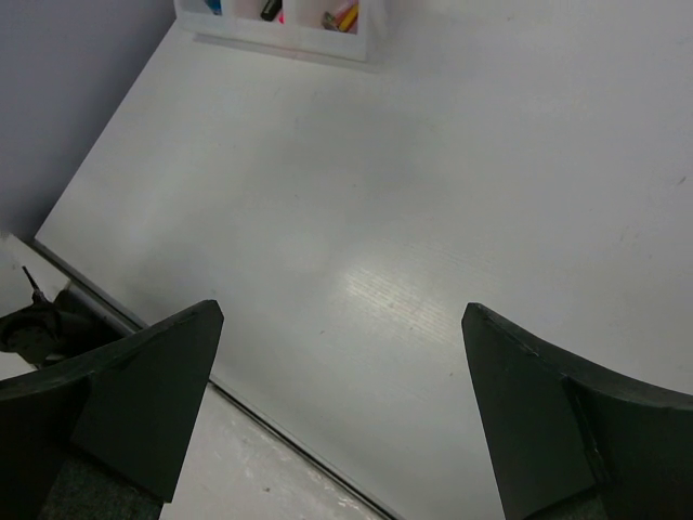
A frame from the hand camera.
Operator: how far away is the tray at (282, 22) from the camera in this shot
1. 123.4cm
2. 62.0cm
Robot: 2.
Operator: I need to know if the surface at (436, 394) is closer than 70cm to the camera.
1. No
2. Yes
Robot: 2.
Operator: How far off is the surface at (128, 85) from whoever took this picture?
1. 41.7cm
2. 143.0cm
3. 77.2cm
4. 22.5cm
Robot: 3.
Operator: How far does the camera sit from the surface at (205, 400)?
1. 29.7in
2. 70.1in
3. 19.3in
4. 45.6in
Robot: 3.
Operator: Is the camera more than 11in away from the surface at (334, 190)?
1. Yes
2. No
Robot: 1.
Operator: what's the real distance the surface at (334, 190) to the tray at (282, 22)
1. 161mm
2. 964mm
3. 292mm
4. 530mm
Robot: 3.
